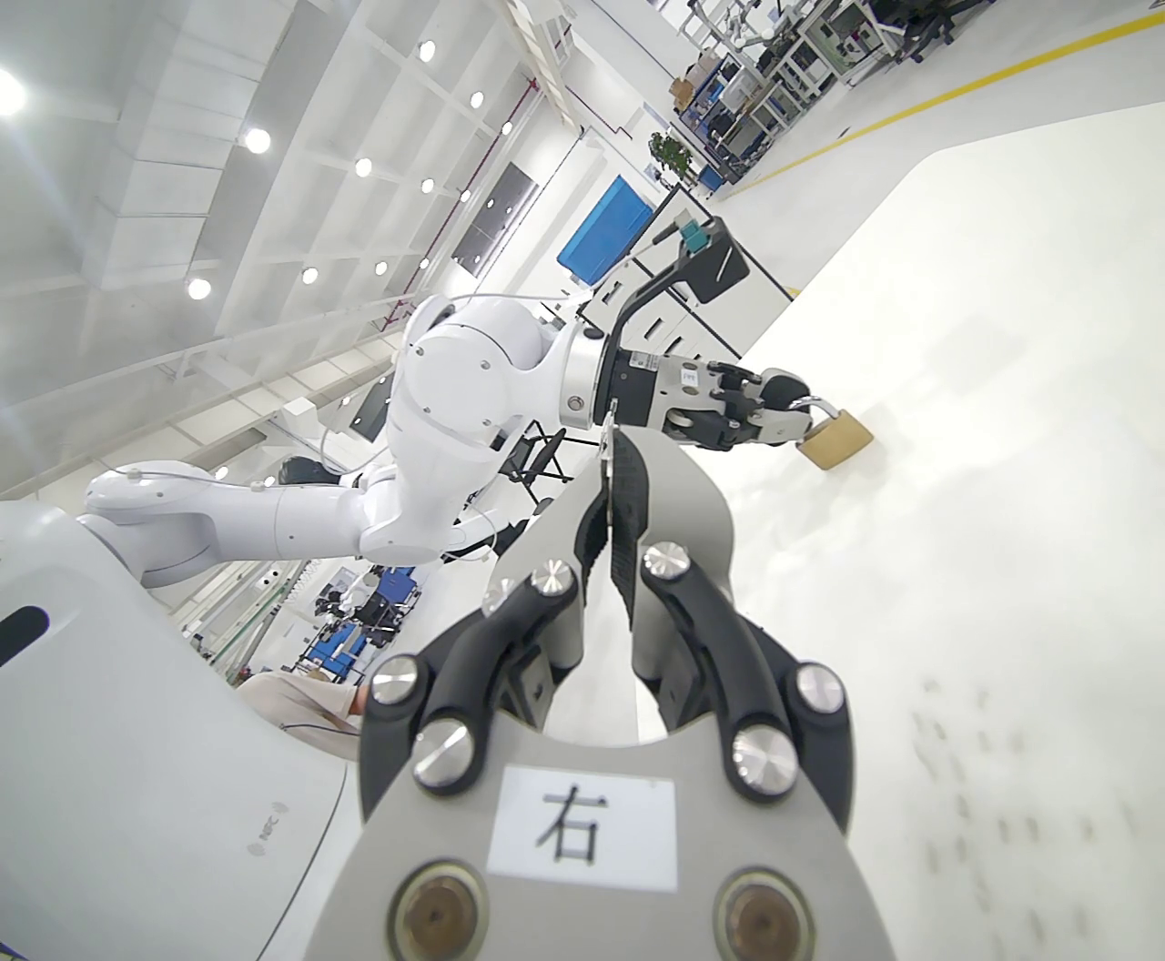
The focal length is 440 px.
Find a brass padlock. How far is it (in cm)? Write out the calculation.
Pixel: (839, 435)
Opposite edges: (802, 452), (843, 410)
Span in the image = sqrt((843 - 802)**2 + (452 - 410)**2) = 59 px
True span ~ 4.1 cm
Distance = focal length * true span / span in the image = 440 * 4.1 / 59 = 30.6 cm
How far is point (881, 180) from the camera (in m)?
2.336
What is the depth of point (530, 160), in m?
5.595
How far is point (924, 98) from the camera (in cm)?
252.0
